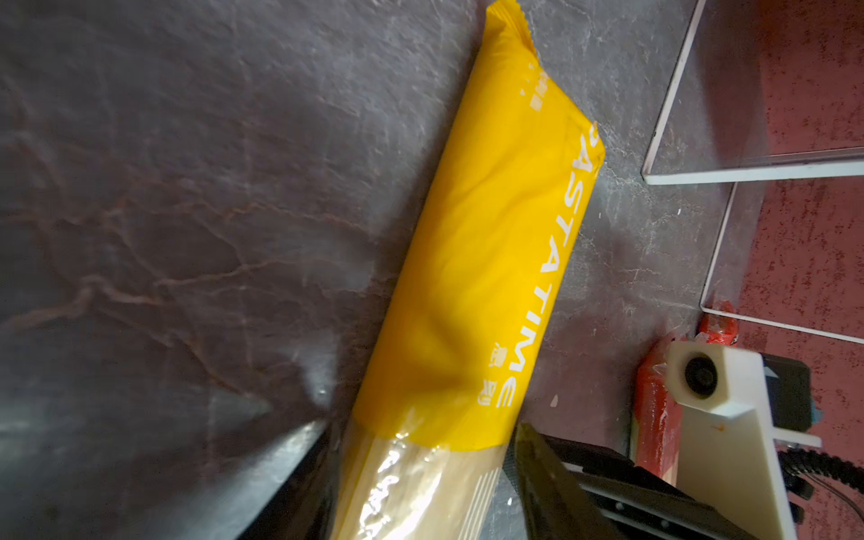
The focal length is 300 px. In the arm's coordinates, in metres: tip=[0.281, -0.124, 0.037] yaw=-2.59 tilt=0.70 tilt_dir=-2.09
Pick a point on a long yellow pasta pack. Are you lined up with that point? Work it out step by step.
Long yellow pasta pack: pixel (451, 364)
Going straight down, the gripper lands at: (414, 432)
Offset right in the image ≈ 0.015 m
Offset up in the image ≈ 0.018 m
Image right, in the arm's axes = (cos(yaw), sin(yaw)) = (cos(-2.59), sin(-2.59)) = (-0.852, -0.524)
Image up, in the arm's axes = (-sin(yaw), cos(yaw)) = (0.524, -0.852)
Move = offset right × image right + offset up × image up = 0.015 × (-0.852, -0.524) + 0.018 × (0.524, -0.852) = (-0.003, -0.023) m
Goal = tip + move = (0.281, -0.124) + (-0.003, -0.023) = (0.278, -0.147) m
Length of the move = √((-0.003)² + (-0.023)²) = 0.023 m
Lined up (within 0.02 m)? 0.023 ≥ 0.02, so no
